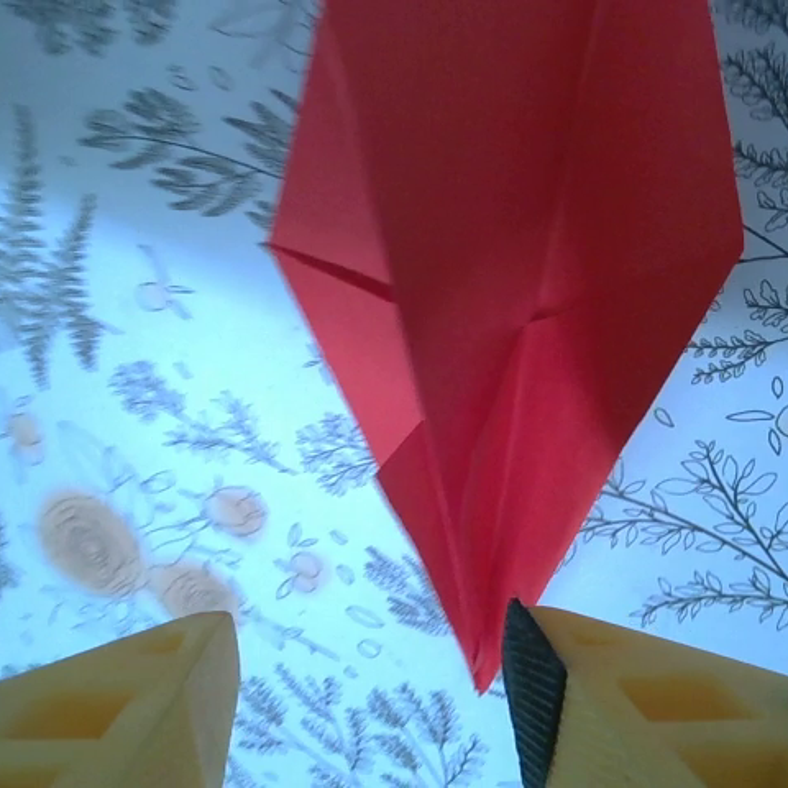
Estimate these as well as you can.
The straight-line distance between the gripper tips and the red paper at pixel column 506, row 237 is 7.7 cm.
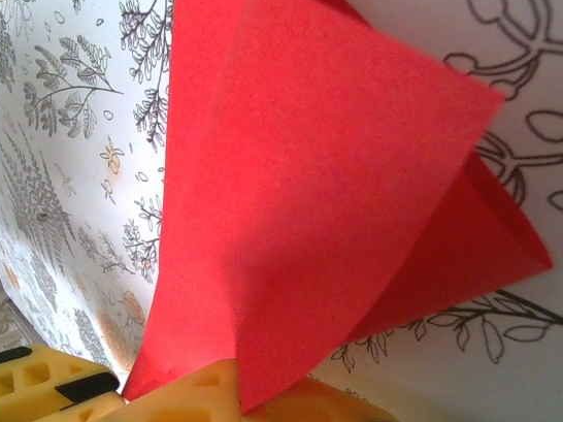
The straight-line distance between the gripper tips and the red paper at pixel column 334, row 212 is 4.9 cm.
